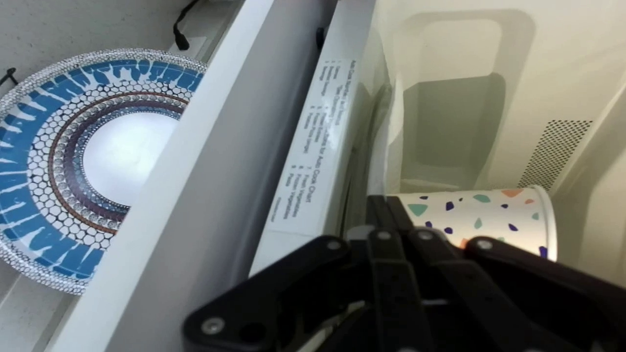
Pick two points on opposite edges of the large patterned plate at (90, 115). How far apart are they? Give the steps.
True span: about 36.9 cm
Opposite edges: (7, 261), (122, 49)
Apparent span = sqrt((122 - 7)^2 + (261 - 49)^2) = 241 px
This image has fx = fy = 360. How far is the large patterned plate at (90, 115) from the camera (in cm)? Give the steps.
Depth = focal length * true span / apparent span = 360 * 36.9 / 241 = 55.1 cm
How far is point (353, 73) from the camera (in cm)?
22.5
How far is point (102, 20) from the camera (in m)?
0.674
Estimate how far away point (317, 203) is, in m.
0.178
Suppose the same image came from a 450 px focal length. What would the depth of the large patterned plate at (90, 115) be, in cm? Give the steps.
Depth = focal length * true span / apparent span = 450 * 36.9 / 241 = 68.9 cm
